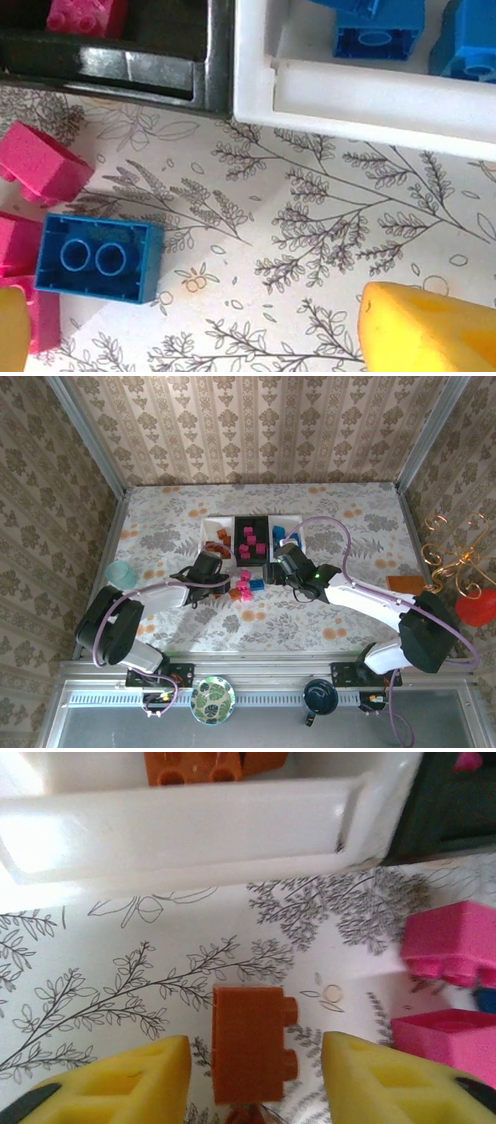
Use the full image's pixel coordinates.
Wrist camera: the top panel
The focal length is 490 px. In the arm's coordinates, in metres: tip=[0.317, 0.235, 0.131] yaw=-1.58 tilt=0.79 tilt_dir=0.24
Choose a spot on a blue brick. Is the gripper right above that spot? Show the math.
Blue brick: at (98, 258)
Going straight down, the gripper lands at: (261, 296)
Gap right in the picture: about -0.062 m
Gap up in the picture: about 0.016 m
Picture right, in the arm's axes = (cos(yaw), sin(yaw)) = (cos(-1.58), sin(-1.58)) = (-0.009, -1.000)
Picture up, in the arm's axes = (-sin(yaw), cos(yaw)) = (1.000, -0.009)
Move = gap right * picture right + gap up * picture up = -0.062 * (-0.009, -1.000) + 0.016 * (1.000, -0.009) = (0.017, 0.062) m
New position = tip + move = (0.317, 0.235) + (0.017, 0.062) = (0.334, 0.297) m
Distance to move = sqrt(0.017^2 + 0.062^2) = 0.064 m
Lined up (within 0.02 m)? 0.064 >= 0.02, so no
